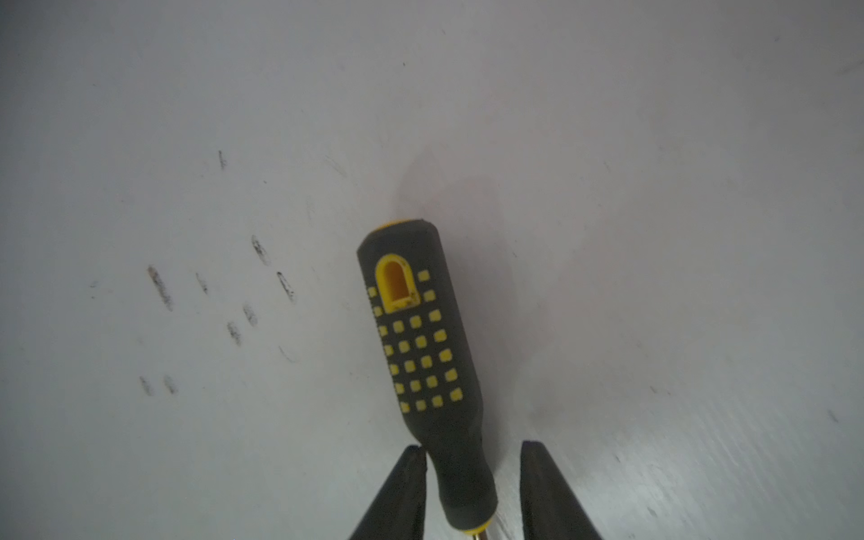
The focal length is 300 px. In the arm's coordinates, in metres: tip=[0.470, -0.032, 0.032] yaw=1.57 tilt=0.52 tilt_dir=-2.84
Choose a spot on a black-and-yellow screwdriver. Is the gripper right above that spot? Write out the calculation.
Black-and-yellow screwdriver: pixel (400, 254)
Going straight down, the gripper lands at: (468, 456)
Gap right in the image ≈ -0.017 m
Gap up in the image ≈ 0.058 m
Image right, in the arm's axes = (cos(yaw), sin(yaw)) = (cos(1.57), sin(1.57)) = (0.001, 1.000)
Image up, in the arm's axes = (-sin(yaw), cos(yaw)) = (-1.000, 0.001)
Move = gap right × image right + gap up × image up = -0.017 × (0.001, 1.000) + 0.058 × (-1.000, 0.001) = (-0.058, -0.017) m
New position = tip + move = (0.470, -0.032) + (-0.058, -0.017) = (0.412, -0.049) m
Length of the move = √((-0.058)² + (-0.017)²) = 0.060 m
Lined up (within 0.02 m)? 0.060 ≥ 0.02, so no
